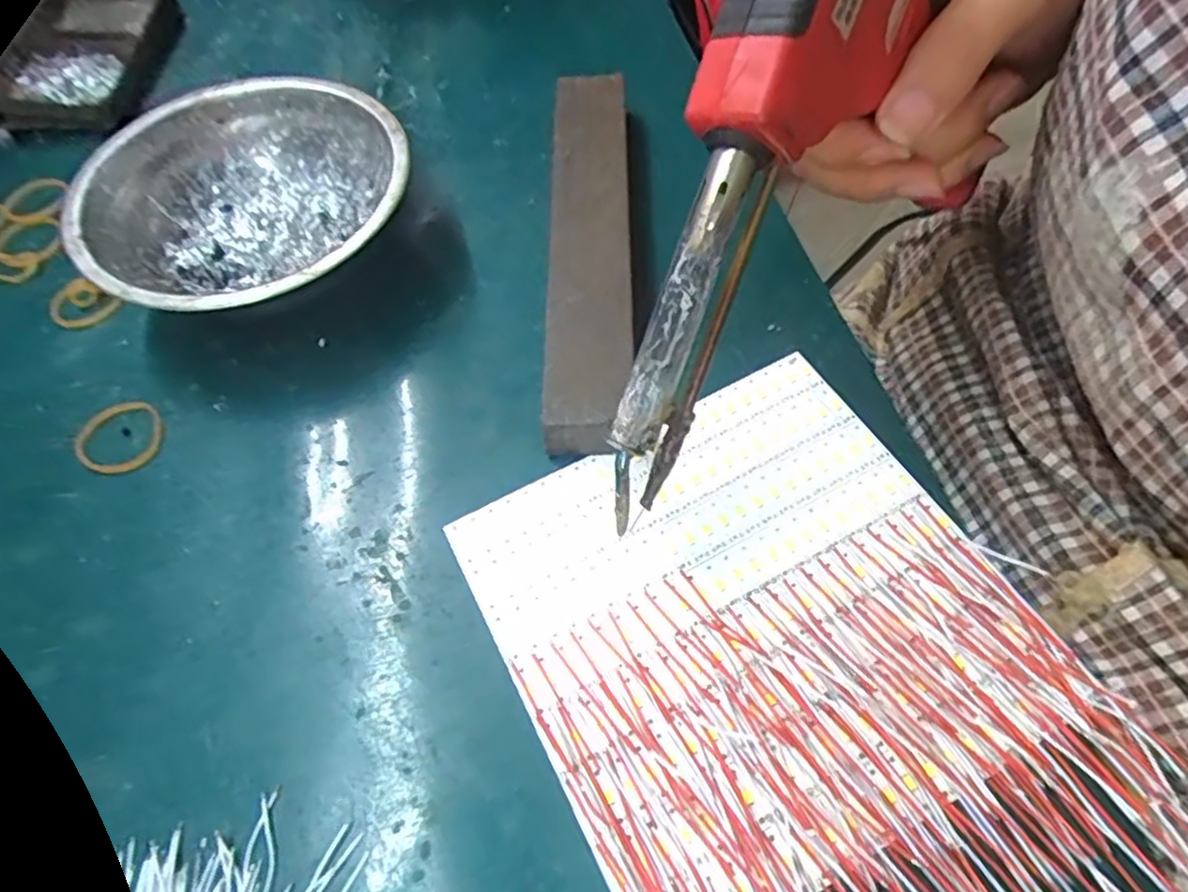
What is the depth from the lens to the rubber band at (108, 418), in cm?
25.5
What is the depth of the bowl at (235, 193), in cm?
28.2
